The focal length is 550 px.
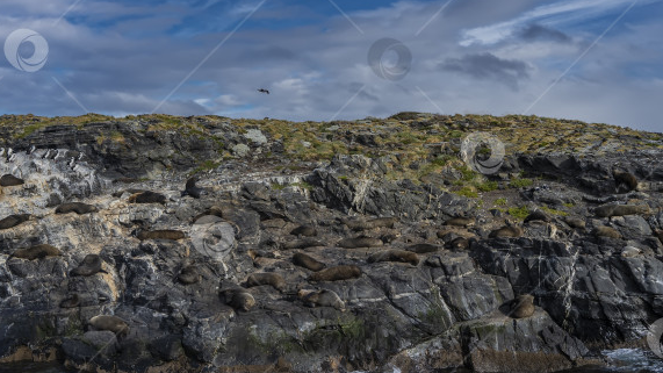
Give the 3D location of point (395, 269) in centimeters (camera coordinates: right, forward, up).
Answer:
(268, 2416, -352)

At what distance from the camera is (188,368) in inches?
768

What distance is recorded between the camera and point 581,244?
2578cm

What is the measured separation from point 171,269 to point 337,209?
11.8 meters

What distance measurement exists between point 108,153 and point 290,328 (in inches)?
889

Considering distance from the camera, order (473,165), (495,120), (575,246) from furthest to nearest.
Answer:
(495,120)
(473,165)
(575,246)

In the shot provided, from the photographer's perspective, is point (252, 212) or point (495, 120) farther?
point (495, 120)

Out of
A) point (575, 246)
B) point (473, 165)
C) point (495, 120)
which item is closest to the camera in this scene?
point (575, 246)

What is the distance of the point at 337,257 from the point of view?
2608 centimetres

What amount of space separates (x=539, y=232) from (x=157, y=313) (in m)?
18.3

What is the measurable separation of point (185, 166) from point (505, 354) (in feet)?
81.8

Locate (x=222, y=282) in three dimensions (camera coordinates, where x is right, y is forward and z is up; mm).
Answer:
(-4754, 23708, -4172)

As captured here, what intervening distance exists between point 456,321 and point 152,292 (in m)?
12.4

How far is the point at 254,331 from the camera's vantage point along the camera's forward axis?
2054 cm

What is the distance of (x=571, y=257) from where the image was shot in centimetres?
2429

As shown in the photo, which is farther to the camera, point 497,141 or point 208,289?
point 497,141

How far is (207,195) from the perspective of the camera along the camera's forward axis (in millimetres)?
30831

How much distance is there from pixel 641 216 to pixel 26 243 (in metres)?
29.3

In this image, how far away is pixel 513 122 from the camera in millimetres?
54033

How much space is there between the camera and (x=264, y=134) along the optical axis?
147ft

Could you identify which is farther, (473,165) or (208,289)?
(473,165)

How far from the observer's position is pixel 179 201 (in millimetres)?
29221

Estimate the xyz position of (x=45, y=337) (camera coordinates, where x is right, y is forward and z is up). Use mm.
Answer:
(-11432, 21308, -6053)
